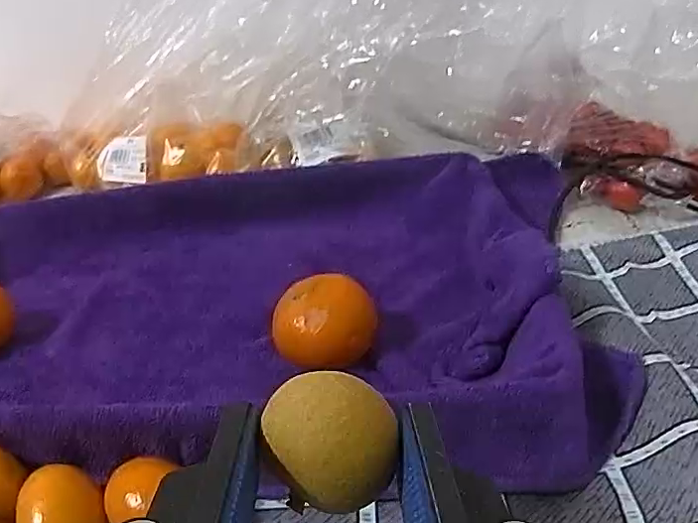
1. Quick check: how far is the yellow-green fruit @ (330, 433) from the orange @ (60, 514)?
0.11 metres.
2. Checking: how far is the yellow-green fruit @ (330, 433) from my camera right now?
0.11 metres.
